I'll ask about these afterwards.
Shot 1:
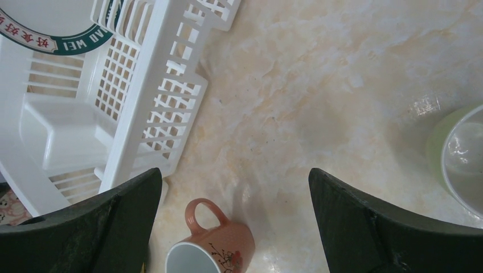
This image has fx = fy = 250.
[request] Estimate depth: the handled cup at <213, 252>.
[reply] 25cm
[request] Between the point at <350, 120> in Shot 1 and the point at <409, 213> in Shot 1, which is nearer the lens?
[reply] The point at <409, 213> in Shot 1
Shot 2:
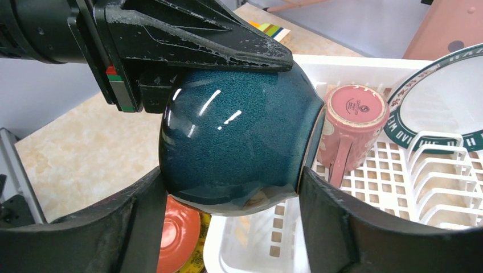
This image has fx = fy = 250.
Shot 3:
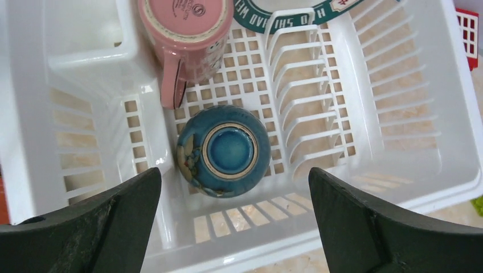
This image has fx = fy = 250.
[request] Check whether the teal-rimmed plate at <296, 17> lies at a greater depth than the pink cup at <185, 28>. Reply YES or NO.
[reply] YES
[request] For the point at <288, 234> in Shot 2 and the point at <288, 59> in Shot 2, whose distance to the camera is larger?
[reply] The point at <288, 234> in Shot 2
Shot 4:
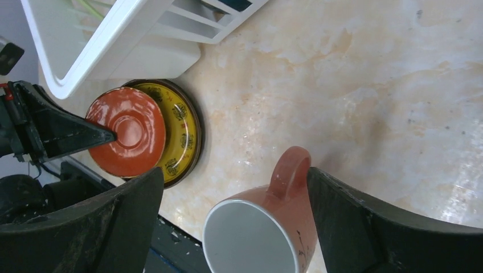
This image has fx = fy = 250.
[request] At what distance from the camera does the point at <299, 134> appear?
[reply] 25cm
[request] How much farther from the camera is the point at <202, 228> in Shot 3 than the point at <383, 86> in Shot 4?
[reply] 12cm
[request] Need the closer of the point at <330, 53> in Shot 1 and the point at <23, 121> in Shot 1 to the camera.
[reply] The point at <330, 53> in Shot 1
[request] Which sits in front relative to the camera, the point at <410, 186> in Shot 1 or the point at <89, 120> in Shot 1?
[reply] The point at <410, 186> in Shot 1
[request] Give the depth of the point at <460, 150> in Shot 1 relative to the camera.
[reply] 23cm
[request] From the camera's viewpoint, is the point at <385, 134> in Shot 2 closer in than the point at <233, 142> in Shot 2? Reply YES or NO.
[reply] NO
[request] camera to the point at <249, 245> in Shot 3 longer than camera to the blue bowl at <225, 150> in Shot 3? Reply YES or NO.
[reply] NO
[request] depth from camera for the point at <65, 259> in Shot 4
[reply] 6cm
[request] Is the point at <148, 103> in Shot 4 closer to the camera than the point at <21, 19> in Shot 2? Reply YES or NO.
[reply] NO
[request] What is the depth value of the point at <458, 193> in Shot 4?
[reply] 19cm
